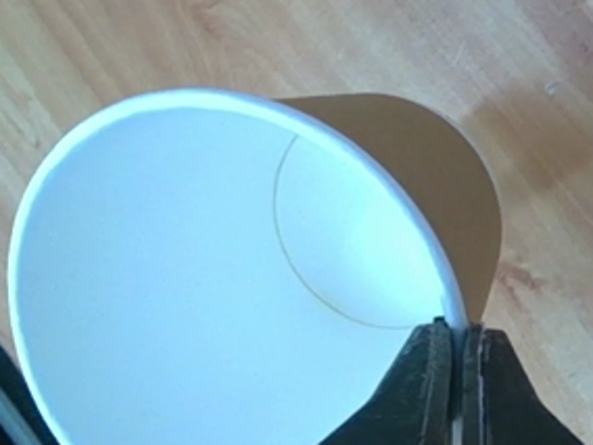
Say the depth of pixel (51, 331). I'd estimate 0.178 m.
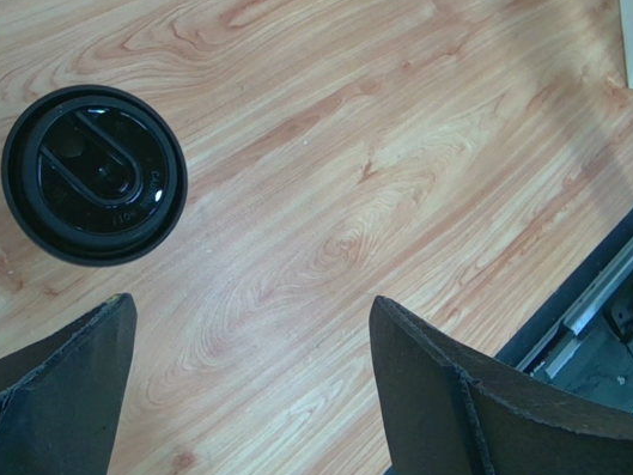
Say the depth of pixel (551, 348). I'd estimate 0.523 m.
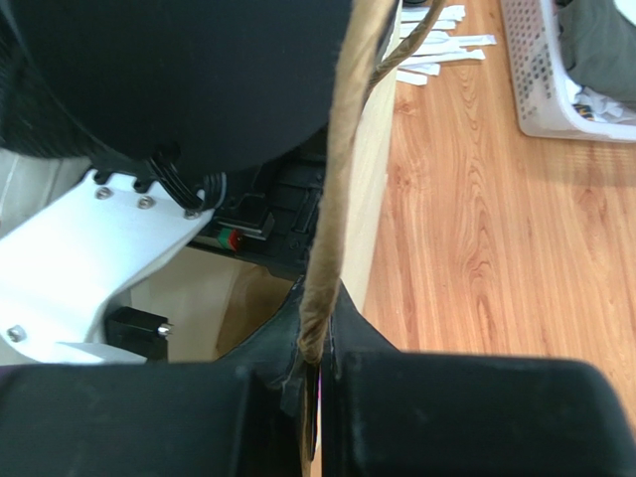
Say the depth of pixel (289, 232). I'd estimate 0.156 m.
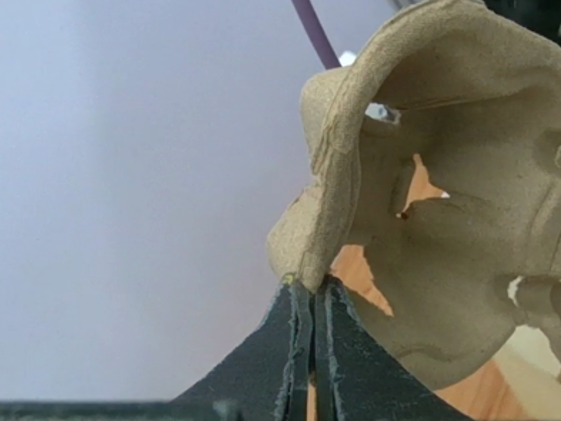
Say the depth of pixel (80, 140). I'd estimate 0.709 m.
